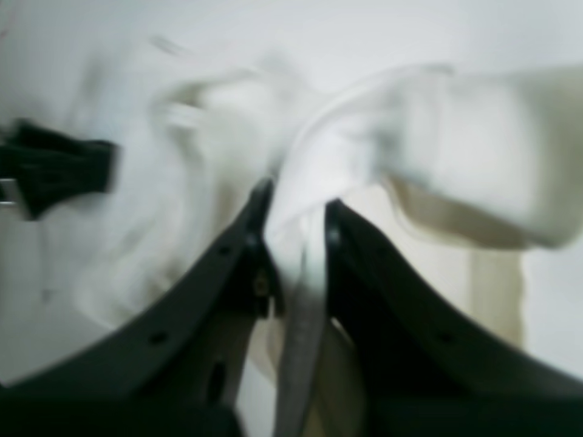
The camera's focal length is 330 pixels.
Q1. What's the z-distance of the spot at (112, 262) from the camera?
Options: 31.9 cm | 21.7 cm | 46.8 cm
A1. 31.9 cm

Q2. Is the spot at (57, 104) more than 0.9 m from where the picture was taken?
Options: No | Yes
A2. No

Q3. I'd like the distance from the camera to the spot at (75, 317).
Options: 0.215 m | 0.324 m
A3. 0.324 m

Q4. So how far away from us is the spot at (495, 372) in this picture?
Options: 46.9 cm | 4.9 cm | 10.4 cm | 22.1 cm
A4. 4.9 cm

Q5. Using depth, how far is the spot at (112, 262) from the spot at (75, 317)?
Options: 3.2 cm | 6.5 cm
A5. 6.5 cm

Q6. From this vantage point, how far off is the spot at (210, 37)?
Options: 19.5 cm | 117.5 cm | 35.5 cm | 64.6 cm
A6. 35.5 cm

